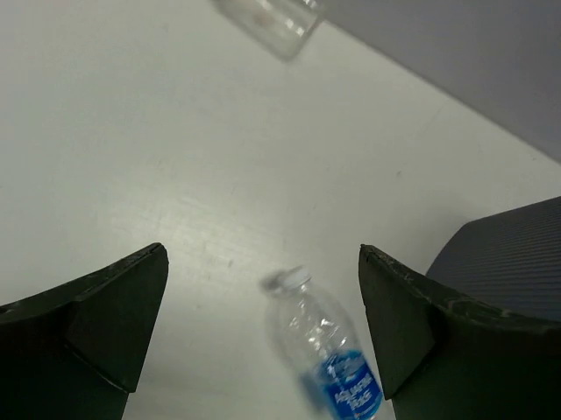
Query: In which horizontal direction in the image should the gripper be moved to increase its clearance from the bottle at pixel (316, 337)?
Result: left
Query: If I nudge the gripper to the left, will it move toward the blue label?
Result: No.
